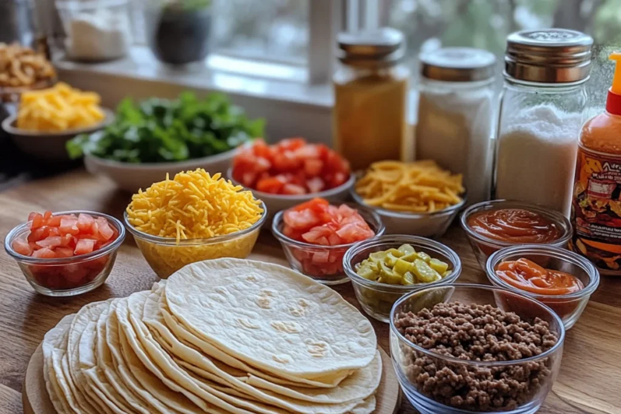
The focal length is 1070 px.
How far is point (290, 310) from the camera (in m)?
0.771
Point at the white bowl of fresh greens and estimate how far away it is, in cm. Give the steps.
Position in the image: (165, 138)
Endpoints: (72, 157), (264, 122)
Size in pixels = √((264 − 72)² + (157 − 122)²) = 195 px
Physical size ≈ 19.2 cm
Depth = focal length × physical size ÷ size in pixels = 1070 × 19.2 ÷ 195 = 105.4 cm
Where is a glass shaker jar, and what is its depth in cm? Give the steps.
Position in the image: (541, 116)
Endpoints: (532, 202), (552, 28)
Size in pixels = √((552 − 532)² + (202 − 28)²) = 175 px
Physical size ≈ 14.5 cm
Depth = focal length × physical size ÷ size in pixels = 1070 × 14.5 ÷ 175 = 88.7 cm
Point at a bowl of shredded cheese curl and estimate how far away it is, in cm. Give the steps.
Position in the image: (194, 220)
Endpoints: (127, 227), (265, 213)
Size in pixels = √((265 − 127)² + (227 − 213)²) = 139 px
Physical size ≈ 11.1 cm
Depth = focal length × physical size ÷ size in pixels = 1070 × 11.1 ÷ 139 = 85.4 cm
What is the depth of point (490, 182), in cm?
96.2
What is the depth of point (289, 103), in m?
1.173
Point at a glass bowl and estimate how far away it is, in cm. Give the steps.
Position in the image: (194, 247)
Endpoints: (141, 252), (256, 239)
Size in pixels = √((256 − 141)² + (252 − 239)²) = 116 px
Physical size ≈ 9.1 cm
Depth = focal length × physical size ÷ size in pixels = 1070 × 9.1 ÷ 116 = 83.9 cm
